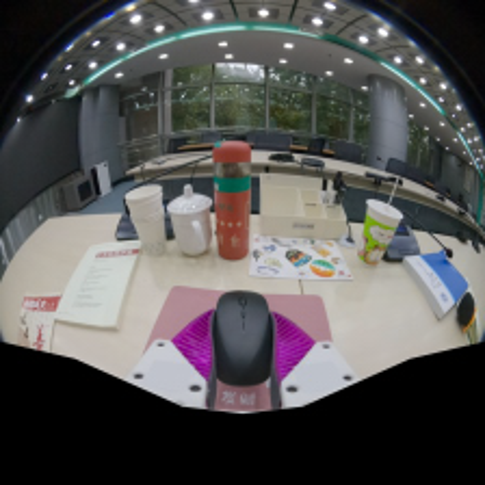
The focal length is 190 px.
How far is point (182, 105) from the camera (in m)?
3.833
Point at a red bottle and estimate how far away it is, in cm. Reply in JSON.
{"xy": [230, 159], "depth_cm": 28.2}
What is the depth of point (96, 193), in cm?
318.4
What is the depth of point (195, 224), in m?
0.324
